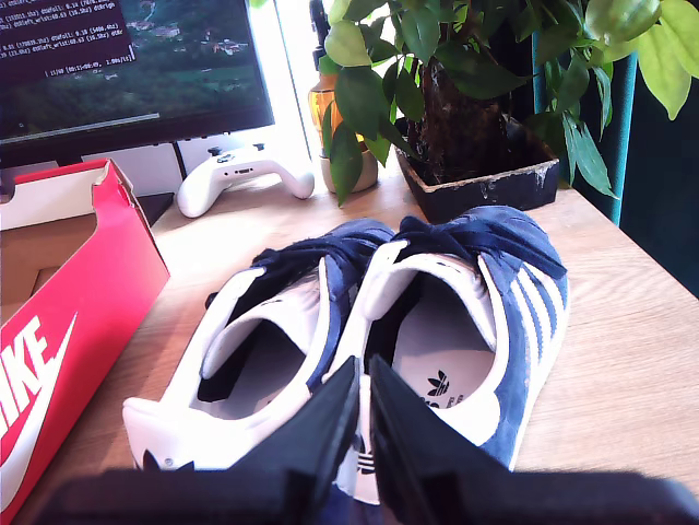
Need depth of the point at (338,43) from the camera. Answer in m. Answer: Approx. 0.400m.
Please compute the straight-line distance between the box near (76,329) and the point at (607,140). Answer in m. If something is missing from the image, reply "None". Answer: Approx. 0.518m.
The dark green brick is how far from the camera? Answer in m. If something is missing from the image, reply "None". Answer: None
